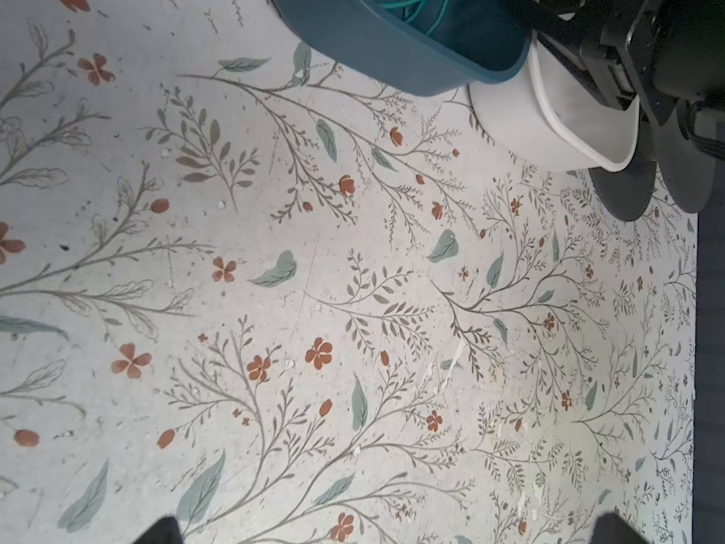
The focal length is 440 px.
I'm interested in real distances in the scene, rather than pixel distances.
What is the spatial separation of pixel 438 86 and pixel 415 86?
0.014 metres

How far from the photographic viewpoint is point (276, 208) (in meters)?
0.239

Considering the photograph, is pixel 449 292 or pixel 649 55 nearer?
pixel 649 55

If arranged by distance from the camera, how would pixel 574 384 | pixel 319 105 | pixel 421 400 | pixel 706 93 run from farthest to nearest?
1. pixel 574 384
2. pixel 421 400
3. pixel 319 105
4. pixel 706 93

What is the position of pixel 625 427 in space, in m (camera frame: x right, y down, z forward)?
(0.299, 0.165, 0.482)

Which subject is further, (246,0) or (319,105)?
(319,105)

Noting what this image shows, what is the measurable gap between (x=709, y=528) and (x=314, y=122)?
800mm

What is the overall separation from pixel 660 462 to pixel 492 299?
0.392 metres

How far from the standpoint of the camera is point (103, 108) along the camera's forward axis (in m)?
0.194

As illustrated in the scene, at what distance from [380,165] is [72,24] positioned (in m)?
0.163

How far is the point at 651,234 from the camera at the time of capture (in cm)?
54.9

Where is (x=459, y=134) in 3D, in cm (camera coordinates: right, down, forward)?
(7.3, -9.6, 33.1)

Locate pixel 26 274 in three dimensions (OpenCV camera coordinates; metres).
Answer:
(-0.127, 0.001, 0.176)

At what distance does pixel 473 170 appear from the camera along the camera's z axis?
0.339 m

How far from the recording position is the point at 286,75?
0.247 metres

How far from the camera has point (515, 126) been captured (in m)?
0.317

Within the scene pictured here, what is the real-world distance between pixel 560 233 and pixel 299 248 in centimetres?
27.8

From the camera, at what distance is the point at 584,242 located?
1.446 feet

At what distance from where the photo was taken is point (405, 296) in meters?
0.292

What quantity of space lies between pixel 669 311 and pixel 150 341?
0.632 metres

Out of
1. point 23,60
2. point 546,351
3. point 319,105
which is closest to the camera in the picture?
point 23,60

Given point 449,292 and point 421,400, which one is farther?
point 449,292

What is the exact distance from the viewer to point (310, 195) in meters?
0.252
